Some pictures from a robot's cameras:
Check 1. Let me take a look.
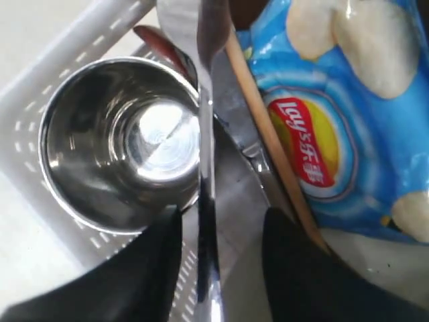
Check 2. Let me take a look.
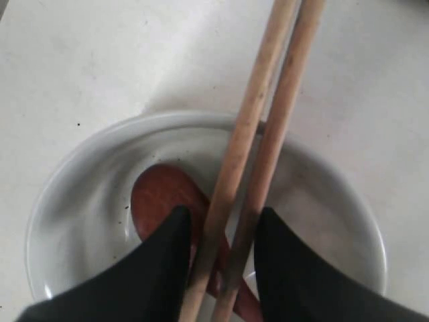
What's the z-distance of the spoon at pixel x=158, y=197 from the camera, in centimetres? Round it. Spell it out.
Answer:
Fifteen centimetres.
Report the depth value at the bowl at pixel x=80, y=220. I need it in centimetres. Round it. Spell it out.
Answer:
Fifteen centimetres.
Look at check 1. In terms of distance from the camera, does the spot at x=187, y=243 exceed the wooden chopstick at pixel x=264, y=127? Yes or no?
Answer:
Yes.
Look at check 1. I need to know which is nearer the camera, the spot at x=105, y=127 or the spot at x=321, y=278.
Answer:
The spot at x=321, y=278.
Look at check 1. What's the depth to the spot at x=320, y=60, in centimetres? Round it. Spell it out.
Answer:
Ten centimetres.
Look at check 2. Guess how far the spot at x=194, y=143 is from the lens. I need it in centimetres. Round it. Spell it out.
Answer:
Sixteen centimetres.
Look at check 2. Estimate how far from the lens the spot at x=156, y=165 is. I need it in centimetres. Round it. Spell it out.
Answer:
Sixteen centimetres.
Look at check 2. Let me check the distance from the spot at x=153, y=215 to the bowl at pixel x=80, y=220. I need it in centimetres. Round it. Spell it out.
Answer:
Three centimetres.
